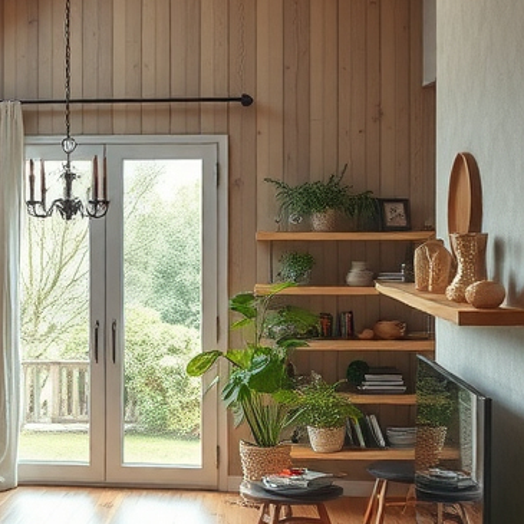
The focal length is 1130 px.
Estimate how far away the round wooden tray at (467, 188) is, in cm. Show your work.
Edges: (464, 152), (464, 234)
True span ~ 30.0 cm
Span in pixels = 234 - 152 = 82 px
Distance = focal length * true span / span in pixels = 1130 * 30.0 / 82 = 413.4 cm
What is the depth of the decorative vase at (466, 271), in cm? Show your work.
Edges: (468, 232), (462, 301)
True span ~ 22.7 cm
Span in pixels = sqrt((468 - 462)**2 + (301 - 232)**2) = 69 px
Distance = focal length * true span / span in pixels = 1130 * 22.7 / 69 = 371.8 cm
